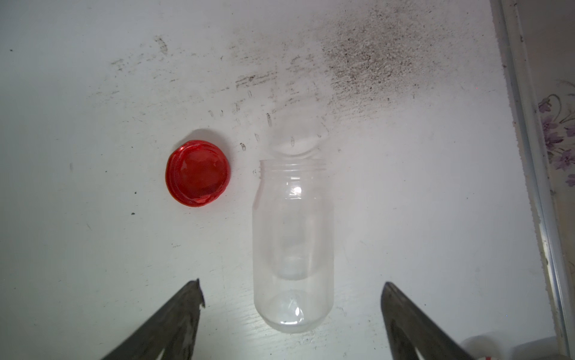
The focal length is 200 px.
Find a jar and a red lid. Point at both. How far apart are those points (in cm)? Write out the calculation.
Jar: pixel (292, 219), depth ≈ 22.3 cm
Red lid: pixel (198, 171), depth ≈ 21.6 cm
Offset across the image ≈ 11.2 cm
Depth offset = 22.3 − 21.6 = 0.7 cm
Distance = √(offset across the image² + depth offset²) = √(11.2² + 0.7²) = 11.2 cm
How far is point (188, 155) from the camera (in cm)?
21.6
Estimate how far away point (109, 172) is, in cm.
21.8
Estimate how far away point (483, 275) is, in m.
0.229
